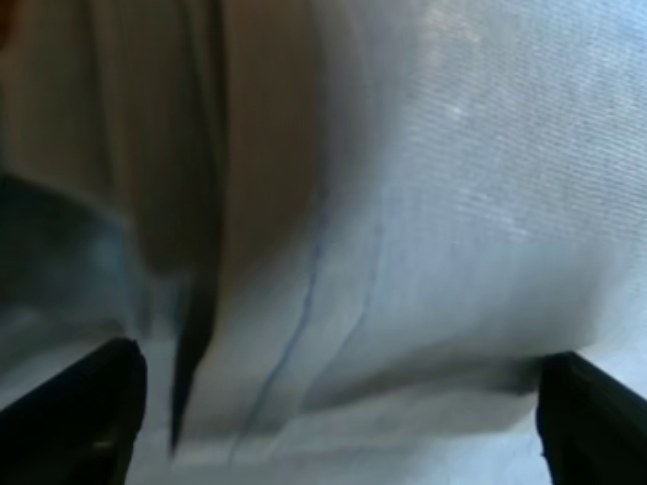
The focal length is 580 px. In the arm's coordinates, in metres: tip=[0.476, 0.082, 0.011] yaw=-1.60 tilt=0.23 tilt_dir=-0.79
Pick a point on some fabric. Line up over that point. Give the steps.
Fabric: pixel (374, 150)
Spot straight below the gripper: (337, 354)
Error right in the image ≈ 0.006 m
Error up in the image ≈ 0.036 m
Image right, in the arm's axes = (cos(yaw), sin(yaw)) = (cos(-1.60), sin(-1.60)) = (-0.029, -1.000)
Image up, in the arm's axes = (-sin(yaw), cos(yaw)) = (1.000, -0.029)
Move = error right × image right + error up × image up = 0.006 × (-0.029, -1.000) + 0.036 × (1.000, -0.029) = (0.036, -0.007) m
New position = tip + move = (0.476, 0.082) + (0.036, -0.007) = (0.512, 0.075) m
Distance to move = √(0.036² + (-0.007)²) = 0.037 m
Lined up before the move (within 0.02 m)? 0.037 ≥ 0.02, so no
